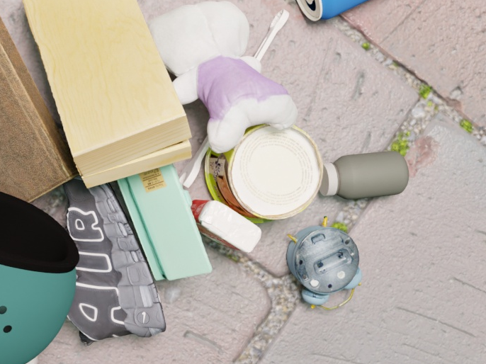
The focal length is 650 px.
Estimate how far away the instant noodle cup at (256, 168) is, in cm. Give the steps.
Endpoints: (203, 173), (322, 173)
Physical size ≈ 15.0 cm
Size in pixels = 322 - 203 = 119 px
Distance = focal length × physical size / size in pixels = 650 × 15.0 / 119 = 81.9 cm
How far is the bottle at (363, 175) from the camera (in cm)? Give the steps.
Endpoints: (322, 180), (409, 171)
Physical size ≈ 11.6 cm
Size in pixels = √((409 - 322)² + (180 - 171)²) = 87 px
Distance = focal length × physical size / size in pixels = 650 × 11.6 / 87 = 86.7 cm
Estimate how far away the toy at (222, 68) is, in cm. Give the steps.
Endpoints: (163, 13), (236, 145)
Physical size ≈ 17.9 cm
Size in pixels = √((236 - 163)² + (145 - 13)²) = 151 px
Distance = focal length × physical size / size in pixels = 650 × 17.9 / 151 = 77.1 cm
